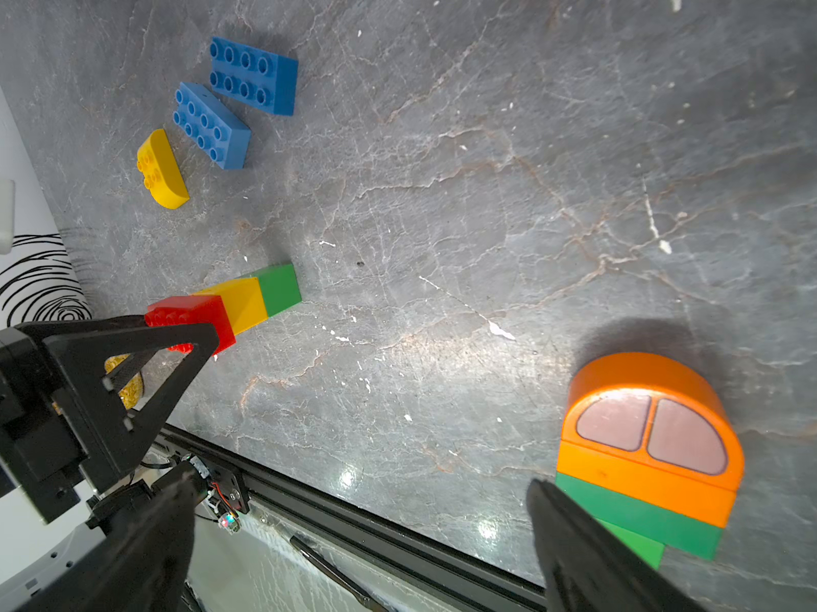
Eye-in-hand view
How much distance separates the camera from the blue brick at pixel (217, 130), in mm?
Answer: 259 millimetres
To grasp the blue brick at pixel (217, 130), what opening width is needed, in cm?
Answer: 3.5 centimetres
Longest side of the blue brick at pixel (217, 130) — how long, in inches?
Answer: 2.8 inches
